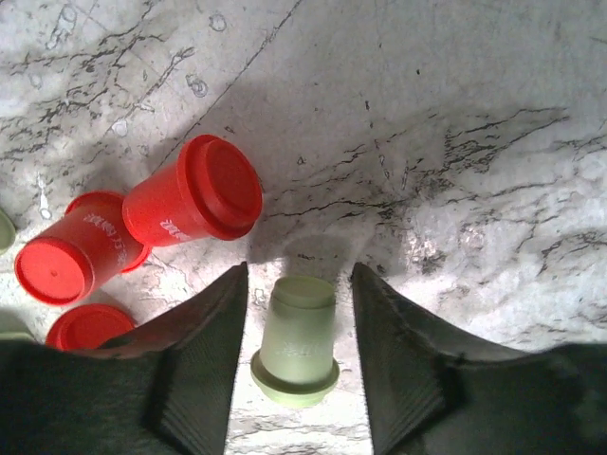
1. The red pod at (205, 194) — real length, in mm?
46 mm
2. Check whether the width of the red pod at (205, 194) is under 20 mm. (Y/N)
N
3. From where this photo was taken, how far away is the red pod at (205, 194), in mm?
114 mm
